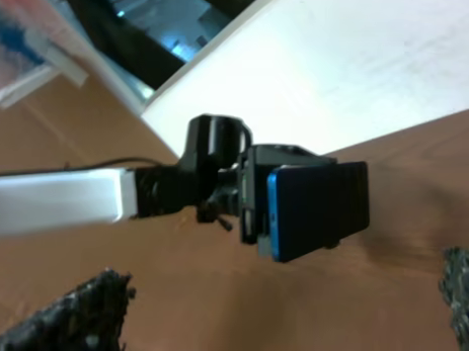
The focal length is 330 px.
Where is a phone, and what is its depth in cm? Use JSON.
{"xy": [318, 194], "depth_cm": 27.7}
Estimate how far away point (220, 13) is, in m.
0.75
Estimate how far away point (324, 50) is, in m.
0.63
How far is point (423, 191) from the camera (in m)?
0.49
